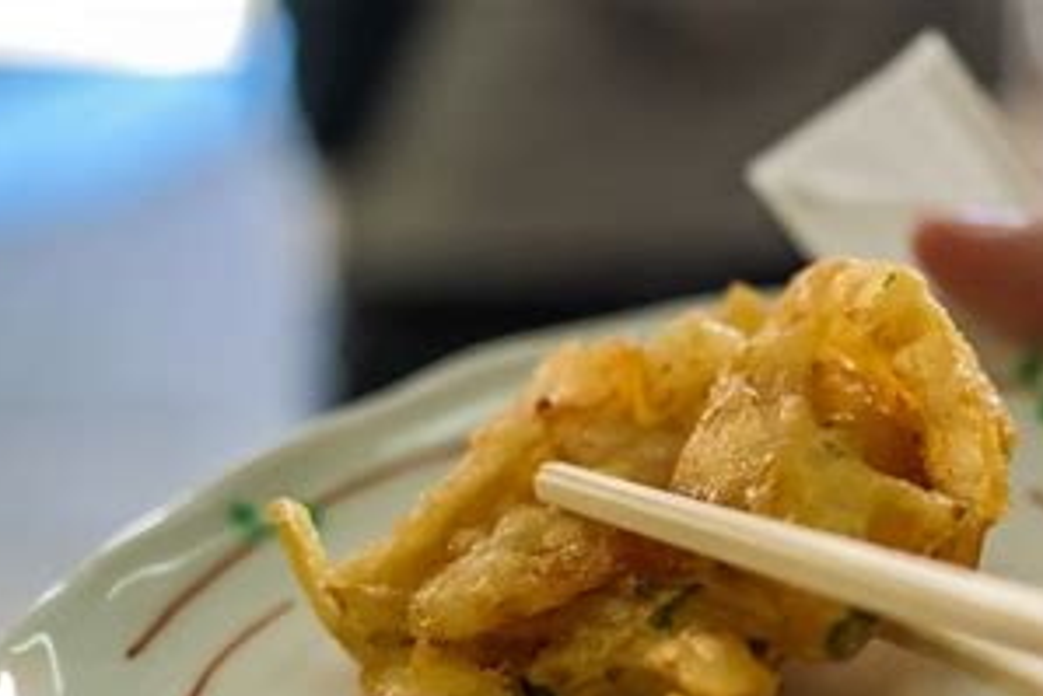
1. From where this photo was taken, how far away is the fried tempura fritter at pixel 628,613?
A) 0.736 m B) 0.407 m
B
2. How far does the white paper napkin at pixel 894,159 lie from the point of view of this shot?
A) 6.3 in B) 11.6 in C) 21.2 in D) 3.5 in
C
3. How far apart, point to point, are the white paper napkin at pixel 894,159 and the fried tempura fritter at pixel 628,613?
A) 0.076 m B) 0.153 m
B
